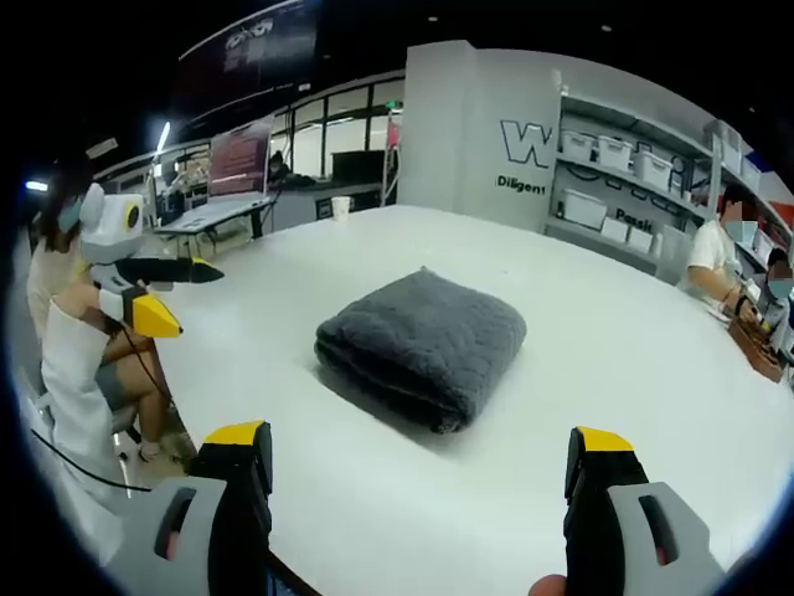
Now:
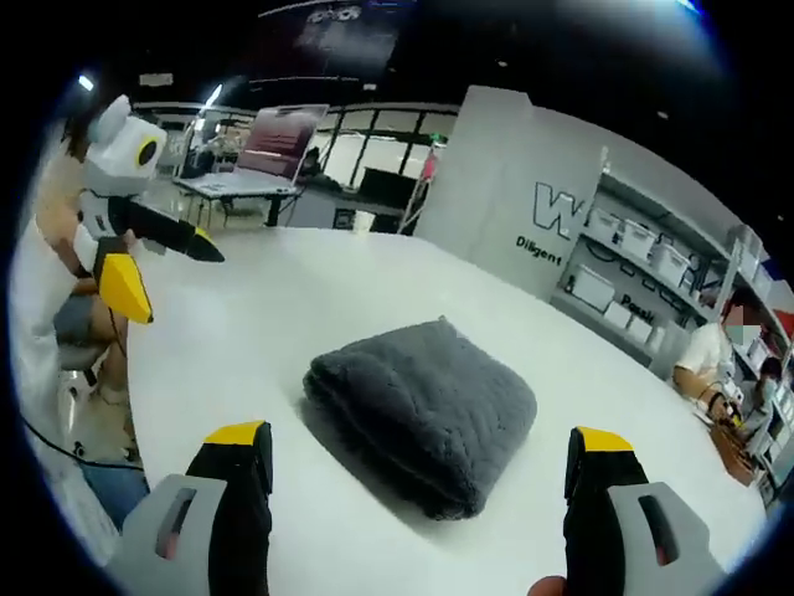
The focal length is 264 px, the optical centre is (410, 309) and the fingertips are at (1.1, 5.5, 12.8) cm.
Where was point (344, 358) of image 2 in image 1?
[339, 320]
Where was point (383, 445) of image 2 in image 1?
[382, 378]
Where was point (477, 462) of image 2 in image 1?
[457, 371]
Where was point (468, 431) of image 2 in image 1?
[446, 348]
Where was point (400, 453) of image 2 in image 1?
[394, 380]
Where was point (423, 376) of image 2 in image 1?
[405, 316]
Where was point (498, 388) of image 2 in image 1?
[474, 311]
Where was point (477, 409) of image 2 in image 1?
[454, 330]
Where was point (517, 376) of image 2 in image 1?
[496, 299]
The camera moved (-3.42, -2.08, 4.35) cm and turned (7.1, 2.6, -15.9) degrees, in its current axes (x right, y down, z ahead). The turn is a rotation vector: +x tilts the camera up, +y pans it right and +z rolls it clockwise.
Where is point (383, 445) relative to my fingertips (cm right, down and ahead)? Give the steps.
Same point in image 1: (382, 378)
Lens distortion: too large to triangulate
Depth by eye: about 16.8 cm
Right of the camera: about -1.9 cm
Down from the camera: about 9.6 cm
Offset = (right, down, depth) - fingertips = (-1.9, 9.6, 16.8) - (1.1, 5.5, 12.8) = (-3.0, 4.1, 4.0) cm
Would the fingertips close on that exact spot? no
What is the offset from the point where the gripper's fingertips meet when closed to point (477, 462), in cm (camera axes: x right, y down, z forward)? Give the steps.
Same point in image 1: (457, 371)
Lens distortion: too large to triangulate
Depth by eye: about 14.9 cm
Right of the camera: about 4.4 cm
Down from the camera: about 10.1 cm
Offset = (right, down, depth) - fingertips = (4.4, 10.1, 14.9) - (1.1, 5.5, 12.8) = (3.3, 4.6, 2.1) cm
Would the fingertips close on that exact spot? no
